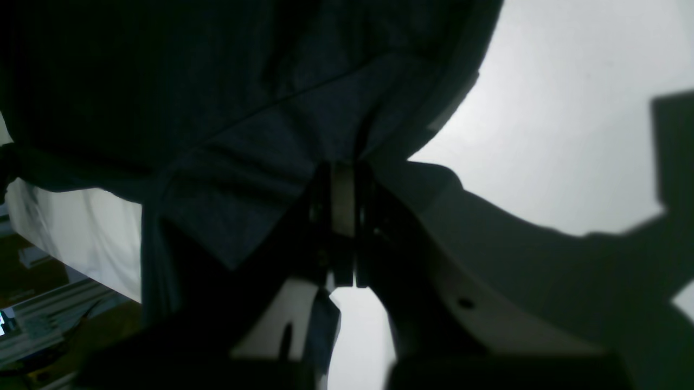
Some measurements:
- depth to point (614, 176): 4.0 inches
